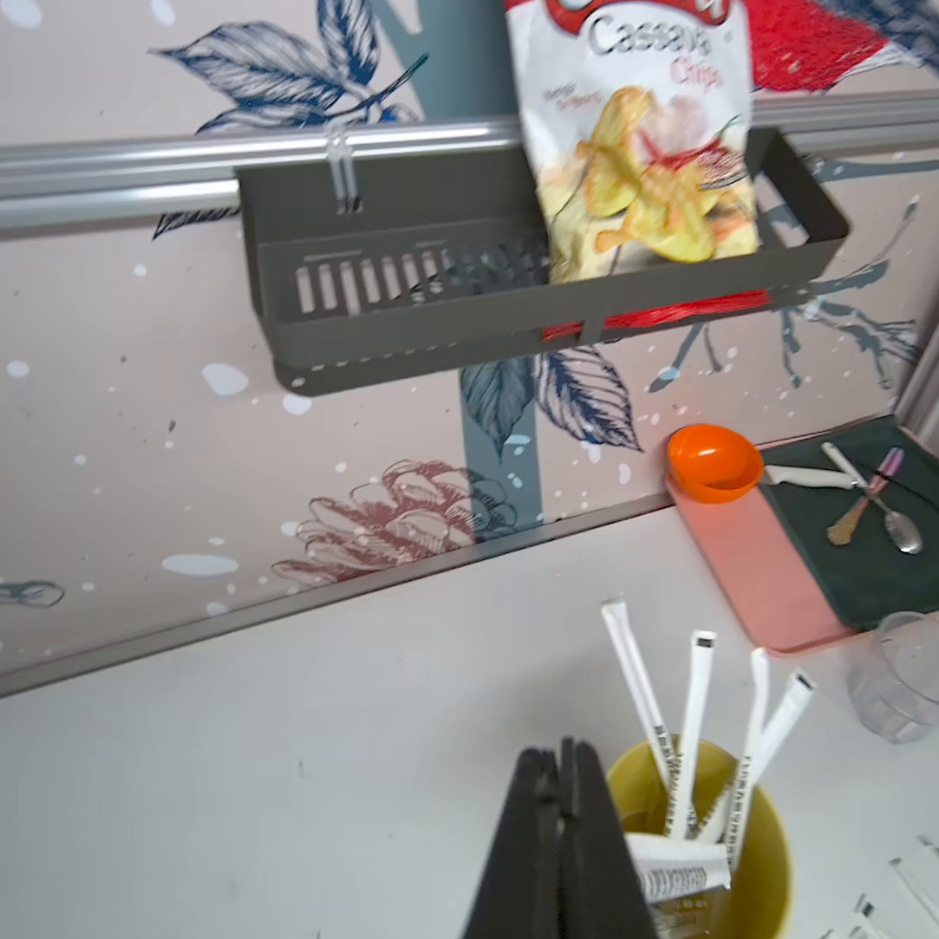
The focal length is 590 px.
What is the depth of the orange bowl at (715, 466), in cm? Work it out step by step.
Real size: about 11.4 cm
Edges: (668, 464), (762, 464)
Apparent size = 762 - 668 = 94 px
Distance from the camera = focal length * real size / apparent size = 590 * 11.4 / 94 = 71.6 cm
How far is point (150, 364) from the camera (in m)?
0.47
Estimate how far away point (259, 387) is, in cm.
51.7
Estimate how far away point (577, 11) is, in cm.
33.8
